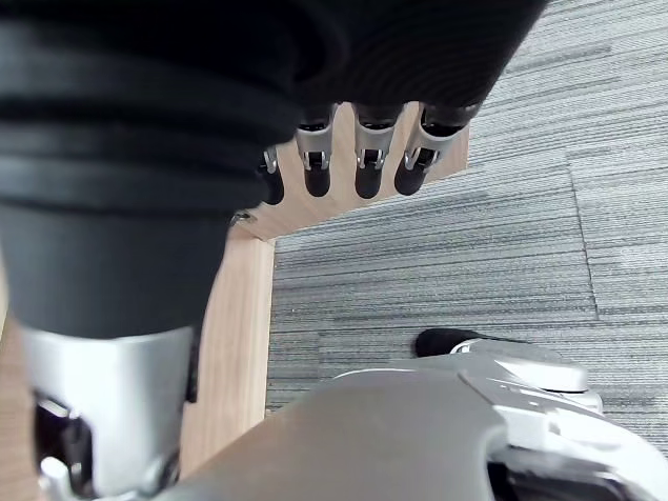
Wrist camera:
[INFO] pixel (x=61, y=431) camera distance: 6.8 centimeters
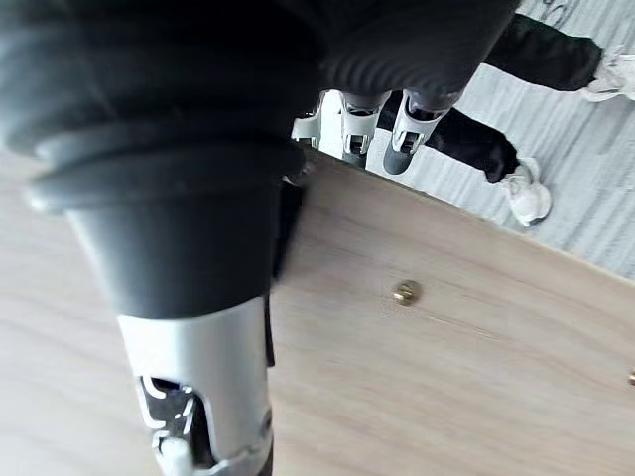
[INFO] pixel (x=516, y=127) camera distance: 119.1 centimeters
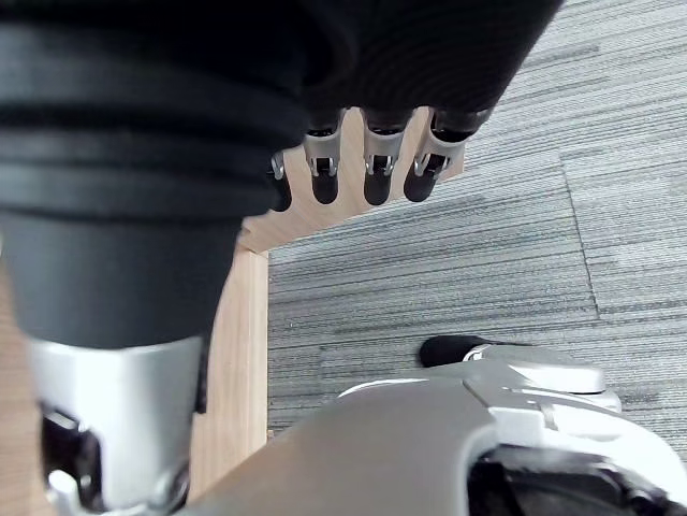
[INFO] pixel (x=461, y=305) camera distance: 58.7 centimeters
